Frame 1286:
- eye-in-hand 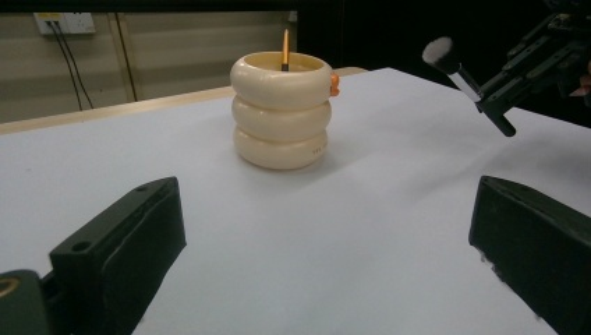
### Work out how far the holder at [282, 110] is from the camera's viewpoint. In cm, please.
27.3

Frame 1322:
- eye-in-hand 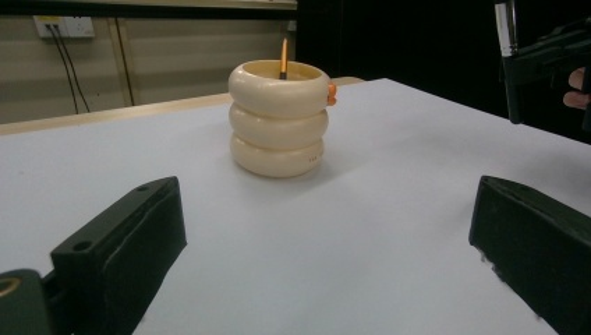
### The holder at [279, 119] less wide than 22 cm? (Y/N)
Y

